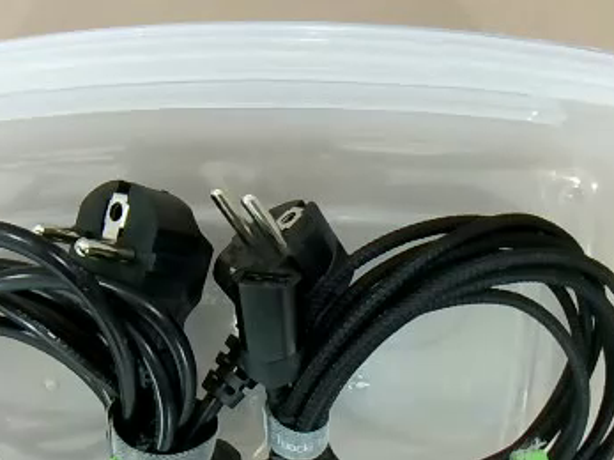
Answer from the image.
Question: What's the camera depth reading for point x=112, y=400? Roughly is fine.
Answer: 17 cm

Question: In the actual world, point x=101, y=223 is how far from point x=190, y=255? Roughly is fine.
Answer: 3 cm

Question: Can you measure point x=354, y=64 to point x=140, y=199? Roughly is fine.
Answer: 9 cm

Question: Order point x=354, y=64 and point x=101, y=223 by distance to the camera: which is closest?
Answer: point x=354, y=64

